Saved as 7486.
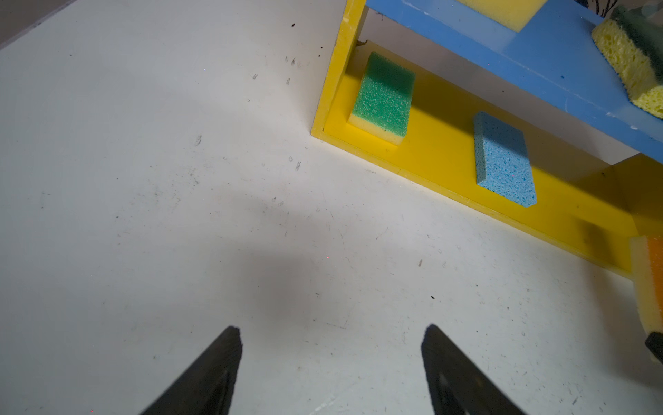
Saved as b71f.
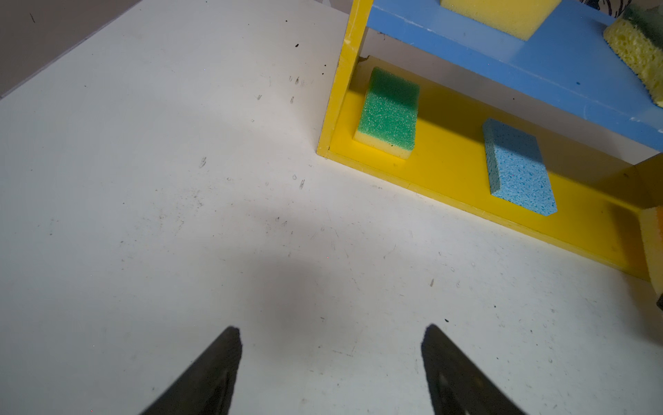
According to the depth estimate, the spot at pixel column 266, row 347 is 17.4 centimeters from the camera.
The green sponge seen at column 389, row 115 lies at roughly 27.4 centimeters from the camera.
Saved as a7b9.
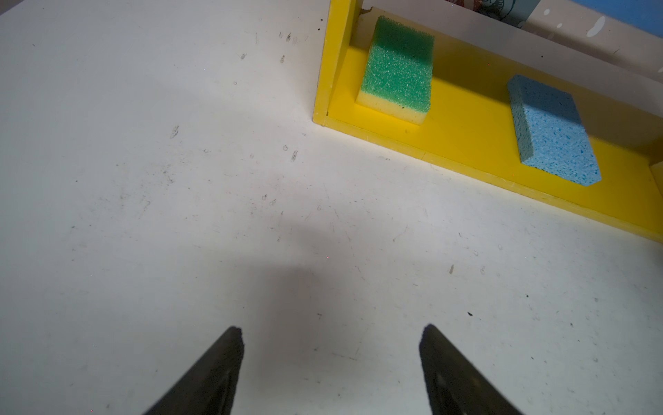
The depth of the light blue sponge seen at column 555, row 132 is 24.6 centimeters.
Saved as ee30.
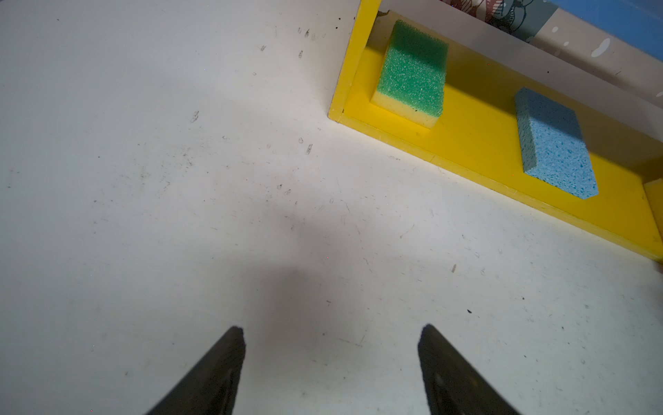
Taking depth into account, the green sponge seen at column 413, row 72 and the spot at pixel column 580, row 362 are 27.9 centimeters apart.
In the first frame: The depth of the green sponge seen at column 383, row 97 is 28.0 centimeters.
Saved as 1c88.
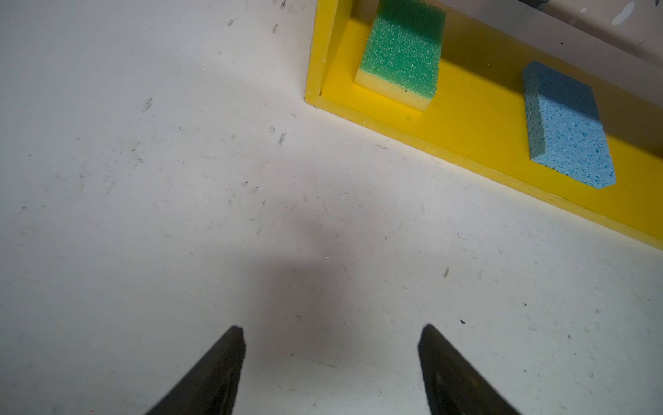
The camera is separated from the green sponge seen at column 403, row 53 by 20.0 centimeters.
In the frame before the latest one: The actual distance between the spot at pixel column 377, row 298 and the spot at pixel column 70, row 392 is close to 17.9 centimeters.
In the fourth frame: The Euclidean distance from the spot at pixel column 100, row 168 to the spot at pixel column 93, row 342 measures 10.6 centimeters.
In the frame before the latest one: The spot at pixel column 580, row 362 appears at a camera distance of 19.1 centimeters.
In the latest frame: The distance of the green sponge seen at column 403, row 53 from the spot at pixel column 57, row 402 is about 29.7 centimeters.
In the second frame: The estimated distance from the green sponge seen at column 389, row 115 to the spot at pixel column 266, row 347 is 25.0 centimeters.
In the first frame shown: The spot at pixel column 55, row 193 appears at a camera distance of 17.8 centimeters.
